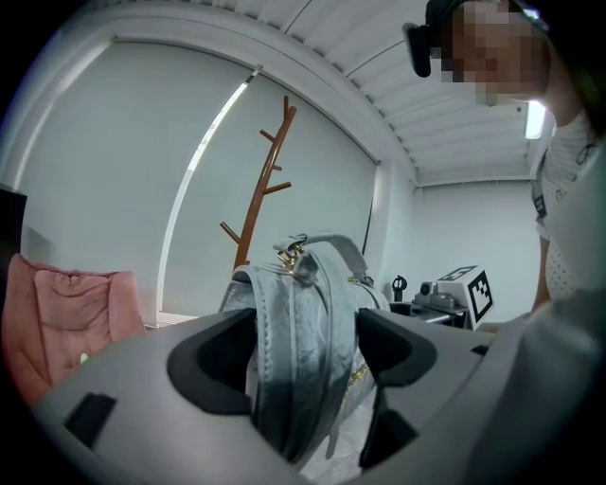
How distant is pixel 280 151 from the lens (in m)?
0.965

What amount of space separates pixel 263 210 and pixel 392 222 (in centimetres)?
148.3

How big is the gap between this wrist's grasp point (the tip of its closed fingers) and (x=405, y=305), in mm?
174

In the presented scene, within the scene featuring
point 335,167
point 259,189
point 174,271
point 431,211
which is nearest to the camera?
point 259,189

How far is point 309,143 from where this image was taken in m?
1.103

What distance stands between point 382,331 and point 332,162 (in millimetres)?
1465

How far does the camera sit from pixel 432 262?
5.813 ft

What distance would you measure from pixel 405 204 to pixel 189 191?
251.6 centimetres

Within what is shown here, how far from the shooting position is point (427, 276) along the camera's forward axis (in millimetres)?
1771

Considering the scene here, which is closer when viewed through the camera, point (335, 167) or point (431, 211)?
point (335, 167)

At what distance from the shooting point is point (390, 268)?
158.0cm

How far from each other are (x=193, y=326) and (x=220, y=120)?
117.5 centimetres

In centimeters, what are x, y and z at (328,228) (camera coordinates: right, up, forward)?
(20.6, 11.1, 125.4)

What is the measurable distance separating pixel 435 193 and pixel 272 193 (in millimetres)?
2728

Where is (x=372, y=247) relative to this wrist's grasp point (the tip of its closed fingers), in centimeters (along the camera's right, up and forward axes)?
(77.5, -2.1, 145.1)

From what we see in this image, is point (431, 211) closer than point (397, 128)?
No

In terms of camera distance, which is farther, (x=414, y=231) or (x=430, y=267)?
(x=414, y=231)

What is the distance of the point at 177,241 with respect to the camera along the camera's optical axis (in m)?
0.641

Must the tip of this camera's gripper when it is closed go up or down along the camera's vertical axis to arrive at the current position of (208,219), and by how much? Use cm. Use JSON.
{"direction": "up", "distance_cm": 18.1}

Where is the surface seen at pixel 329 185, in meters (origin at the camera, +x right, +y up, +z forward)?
(0.231, 0.517, 1.252)

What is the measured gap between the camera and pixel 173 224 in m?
0.626

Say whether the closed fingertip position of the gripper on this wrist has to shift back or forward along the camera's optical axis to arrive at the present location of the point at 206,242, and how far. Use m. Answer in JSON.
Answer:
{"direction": "forward", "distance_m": 0.625}

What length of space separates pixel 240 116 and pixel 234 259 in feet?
3.253

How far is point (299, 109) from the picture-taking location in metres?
1.032

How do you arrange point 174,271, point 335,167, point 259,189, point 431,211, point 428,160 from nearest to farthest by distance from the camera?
1. point 259,189
2. point 174,271
3. point 335,167
4. point 428,160
5. point 431,211

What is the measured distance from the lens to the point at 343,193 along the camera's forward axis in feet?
4.454

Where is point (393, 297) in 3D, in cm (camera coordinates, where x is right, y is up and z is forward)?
(121.6, -78.0, 170.7)
